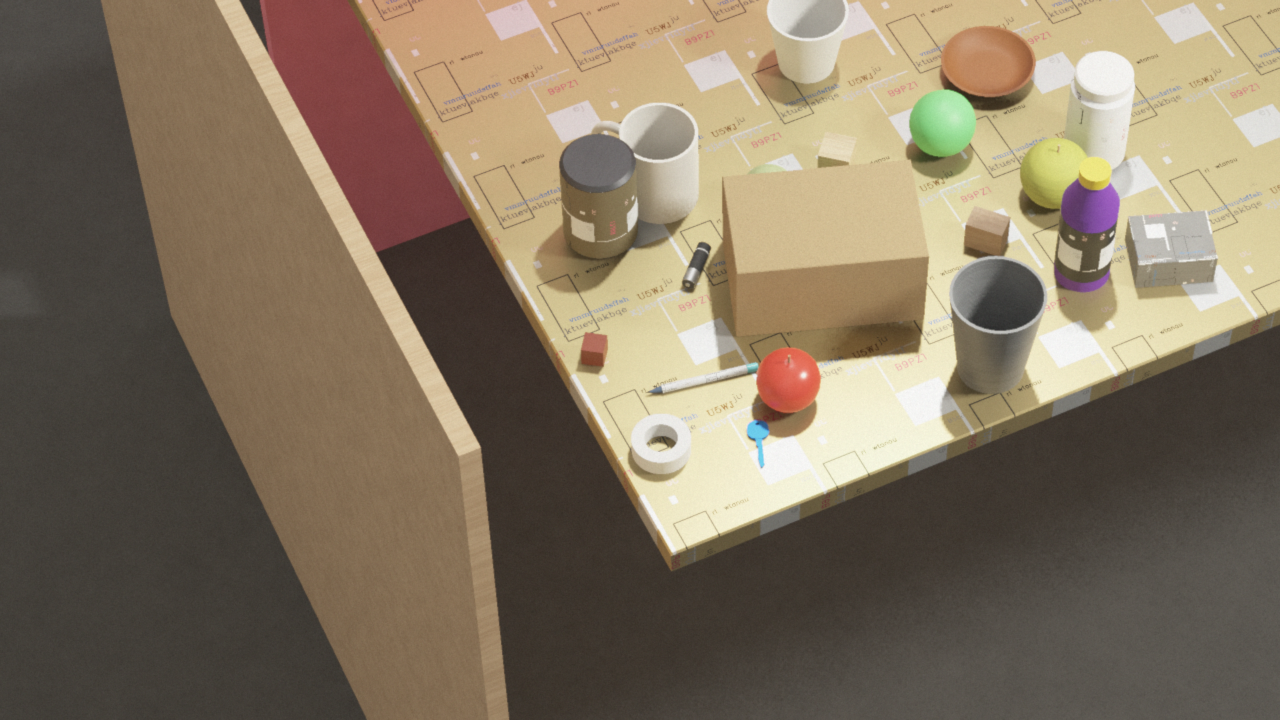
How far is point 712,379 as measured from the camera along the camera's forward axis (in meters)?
3.130

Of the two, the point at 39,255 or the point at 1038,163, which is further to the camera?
the point at 39,255

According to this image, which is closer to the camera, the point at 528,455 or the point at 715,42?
the point at 715,42

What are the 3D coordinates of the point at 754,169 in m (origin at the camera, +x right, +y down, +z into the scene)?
(0.112, -0.187, 3.226)

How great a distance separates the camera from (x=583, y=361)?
314.8 centimetres

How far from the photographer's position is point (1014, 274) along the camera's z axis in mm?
3082

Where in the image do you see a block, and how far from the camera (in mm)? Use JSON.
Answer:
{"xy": [594, 349], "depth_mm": 3134}

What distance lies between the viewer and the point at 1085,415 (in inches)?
163.25

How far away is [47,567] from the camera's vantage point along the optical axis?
4.043m

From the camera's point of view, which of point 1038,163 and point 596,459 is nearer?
point 1038,163

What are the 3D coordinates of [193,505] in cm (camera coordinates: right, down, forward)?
(-55.6, 18.1, 409.3)

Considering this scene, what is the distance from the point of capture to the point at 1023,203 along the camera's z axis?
10.690 feet

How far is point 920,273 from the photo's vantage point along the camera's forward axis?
10.220ft

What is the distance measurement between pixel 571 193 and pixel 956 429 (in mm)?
432

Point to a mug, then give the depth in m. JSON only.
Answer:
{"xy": [661, 159], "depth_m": 3.287}

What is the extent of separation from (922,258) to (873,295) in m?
0.067

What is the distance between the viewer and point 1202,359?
4.195 meters

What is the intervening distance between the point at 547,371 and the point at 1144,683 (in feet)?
2.824

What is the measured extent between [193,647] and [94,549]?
196 mm
